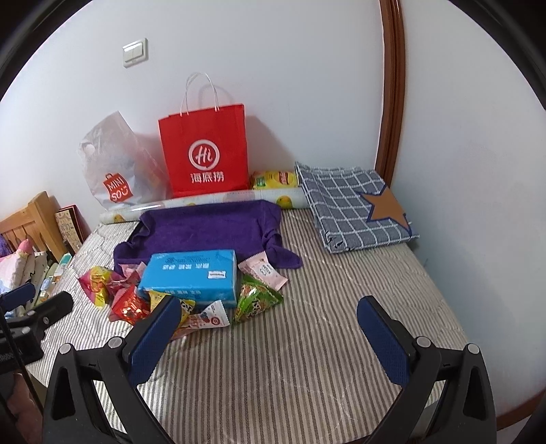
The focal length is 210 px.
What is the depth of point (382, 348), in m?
0.076
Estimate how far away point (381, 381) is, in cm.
20.7
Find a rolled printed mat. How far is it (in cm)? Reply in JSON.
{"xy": [205, 202], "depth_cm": 52.9}
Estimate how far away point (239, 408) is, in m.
0.193
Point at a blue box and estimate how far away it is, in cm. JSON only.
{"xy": [191, 277], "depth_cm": 29.4}
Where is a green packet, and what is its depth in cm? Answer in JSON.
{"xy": [256, 302], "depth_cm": 29.2}
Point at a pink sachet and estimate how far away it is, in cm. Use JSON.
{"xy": [264, 272], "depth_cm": 35.4}
